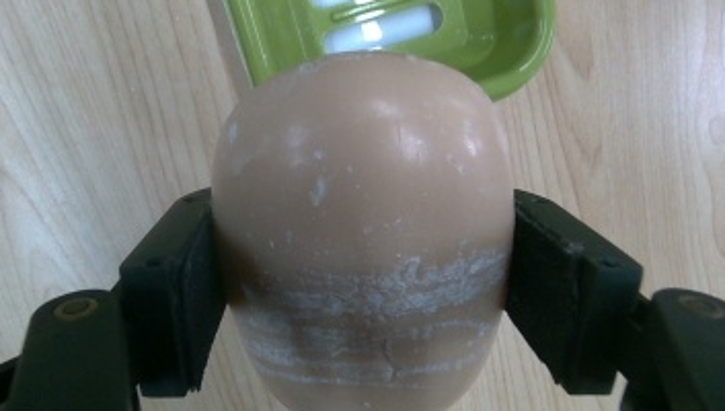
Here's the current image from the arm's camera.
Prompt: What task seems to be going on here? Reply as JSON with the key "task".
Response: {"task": "moving the held tan object, which looks like a bar of soap, to or from the green dish"}

Prompt: Can you tell how much farther the camera is from the surface at x=101, y=79 than from the surface at x=420, y=132, in centimeters? Reply in plain English.
Response: The surface at x=101, y=79 is farther by 8.5 cm.

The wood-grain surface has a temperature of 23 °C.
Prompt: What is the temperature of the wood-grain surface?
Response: The wood-grain surface is at 23 °C.

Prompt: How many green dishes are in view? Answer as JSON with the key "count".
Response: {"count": 1}

Prompt: Compute the norm of the vector from the surface at x=263, y=344 to the dish at x=506, y=21. Measure in centimeters. Reply in plain English.
Response: About 12.2 cm, straight-line.

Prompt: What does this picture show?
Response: A black gripper holds a smooth, rounded tan object with whitish marks above a light wood-grain surface, with a green slotted dish partly hidden behind it.

